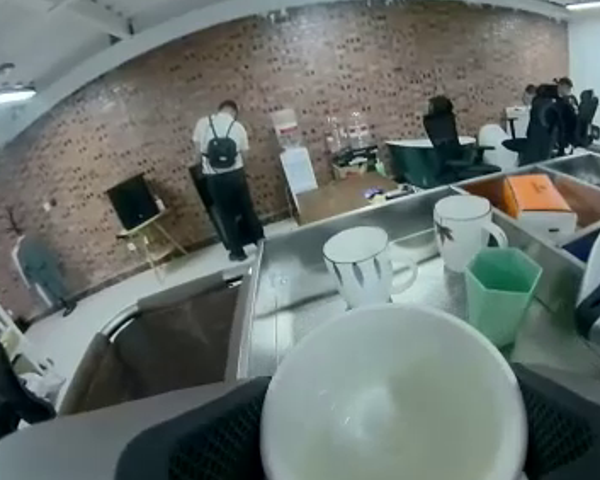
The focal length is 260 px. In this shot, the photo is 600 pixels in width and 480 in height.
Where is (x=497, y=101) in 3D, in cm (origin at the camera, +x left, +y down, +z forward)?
(-277.7, -218.3, 282.2)

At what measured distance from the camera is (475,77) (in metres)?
2.694

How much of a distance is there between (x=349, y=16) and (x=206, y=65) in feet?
5.460

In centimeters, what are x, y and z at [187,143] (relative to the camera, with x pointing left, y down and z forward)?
(131.0, -106.7, 293.5)

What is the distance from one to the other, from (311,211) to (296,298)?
110.4 centimetres

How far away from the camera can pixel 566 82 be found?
6.320 ft

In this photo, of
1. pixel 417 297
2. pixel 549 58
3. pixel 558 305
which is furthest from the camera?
pixel 549 58

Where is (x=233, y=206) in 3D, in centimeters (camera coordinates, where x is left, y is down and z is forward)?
(65.5, -32.2, 263.2)

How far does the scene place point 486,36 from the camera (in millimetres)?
2423

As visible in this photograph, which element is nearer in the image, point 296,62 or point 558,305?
point 558,305

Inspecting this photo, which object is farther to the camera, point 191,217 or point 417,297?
point 191,217

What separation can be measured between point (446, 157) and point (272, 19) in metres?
2.395

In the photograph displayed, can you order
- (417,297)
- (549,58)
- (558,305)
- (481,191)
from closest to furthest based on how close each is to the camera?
(558,305) → (417,297) → (481,191) → (549,58)

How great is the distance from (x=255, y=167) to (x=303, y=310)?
9.723 ft

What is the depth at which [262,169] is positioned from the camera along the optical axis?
123.32 inches

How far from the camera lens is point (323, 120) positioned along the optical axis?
2.941 m

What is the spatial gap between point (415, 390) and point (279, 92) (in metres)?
3.211

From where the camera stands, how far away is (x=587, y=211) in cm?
25.3

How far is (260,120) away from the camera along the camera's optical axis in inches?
114.05

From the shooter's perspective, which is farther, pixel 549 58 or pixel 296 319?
pixel 549 58

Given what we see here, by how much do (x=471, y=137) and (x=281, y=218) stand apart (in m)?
2.983

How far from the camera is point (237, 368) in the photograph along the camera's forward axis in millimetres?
216

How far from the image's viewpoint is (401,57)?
262.6 cm
